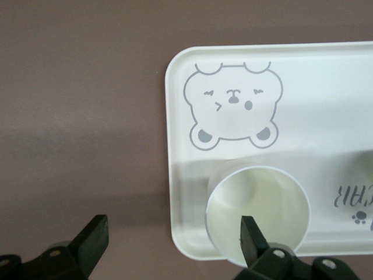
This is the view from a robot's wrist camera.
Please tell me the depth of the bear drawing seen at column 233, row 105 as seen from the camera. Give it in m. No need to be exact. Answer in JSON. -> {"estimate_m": 0.24}
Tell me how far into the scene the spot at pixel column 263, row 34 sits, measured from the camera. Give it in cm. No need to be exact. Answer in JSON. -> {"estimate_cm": 23}
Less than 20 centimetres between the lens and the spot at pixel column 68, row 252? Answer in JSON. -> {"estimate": true}
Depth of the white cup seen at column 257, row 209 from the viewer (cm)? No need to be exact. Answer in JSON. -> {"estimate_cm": 24}
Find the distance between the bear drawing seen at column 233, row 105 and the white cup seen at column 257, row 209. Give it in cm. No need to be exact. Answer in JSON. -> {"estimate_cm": 11}
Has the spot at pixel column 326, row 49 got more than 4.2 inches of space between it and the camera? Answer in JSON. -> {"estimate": true}
